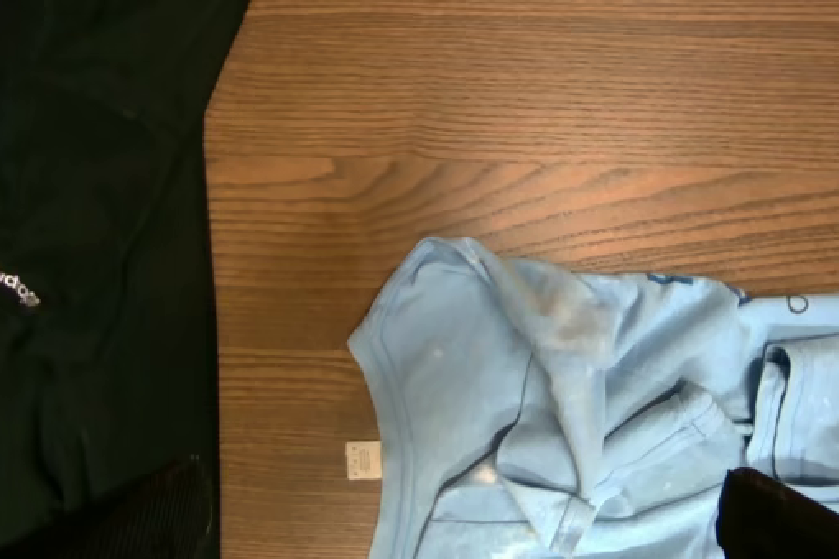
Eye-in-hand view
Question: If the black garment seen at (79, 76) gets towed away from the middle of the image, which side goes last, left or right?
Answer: Right

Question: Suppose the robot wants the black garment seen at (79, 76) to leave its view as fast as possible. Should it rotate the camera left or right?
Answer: Right

